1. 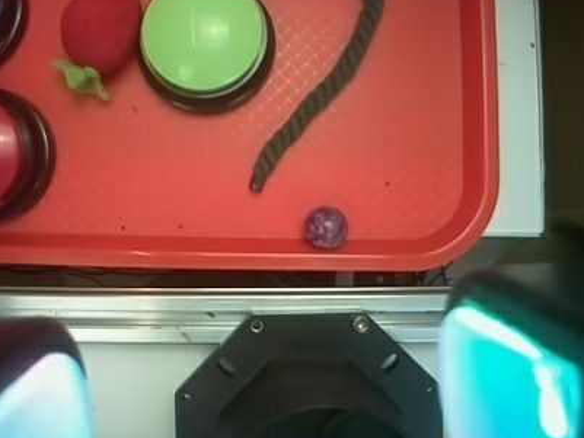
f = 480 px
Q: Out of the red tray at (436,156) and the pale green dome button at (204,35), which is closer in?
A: the pale green dome button
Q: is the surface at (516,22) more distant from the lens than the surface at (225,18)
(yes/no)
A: yes
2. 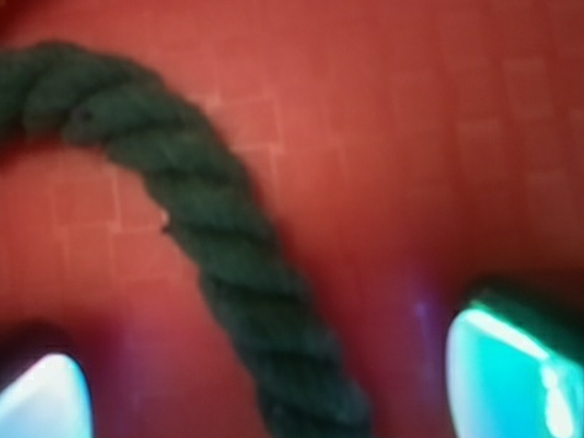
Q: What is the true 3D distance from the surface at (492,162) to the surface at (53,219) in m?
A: 0.066 metres
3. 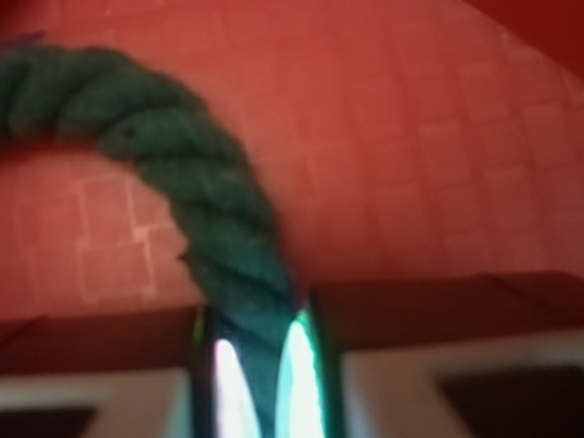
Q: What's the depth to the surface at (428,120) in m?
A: 0.076 metres
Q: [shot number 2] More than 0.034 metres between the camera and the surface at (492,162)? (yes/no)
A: yes
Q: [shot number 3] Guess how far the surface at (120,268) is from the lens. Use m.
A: 0.074 metres
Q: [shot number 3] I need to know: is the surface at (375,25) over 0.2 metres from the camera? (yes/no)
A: no
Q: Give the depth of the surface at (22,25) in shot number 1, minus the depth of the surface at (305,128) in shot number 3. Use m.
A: 0.217 metres
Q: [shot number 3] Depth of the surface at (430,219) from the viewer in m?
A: 0.075 metres
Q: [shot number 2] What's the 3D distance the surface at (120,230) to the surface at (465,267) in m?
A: 0.050 metres
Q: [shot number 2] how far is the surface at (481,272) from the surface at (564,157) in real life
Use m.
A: 0.020 metres
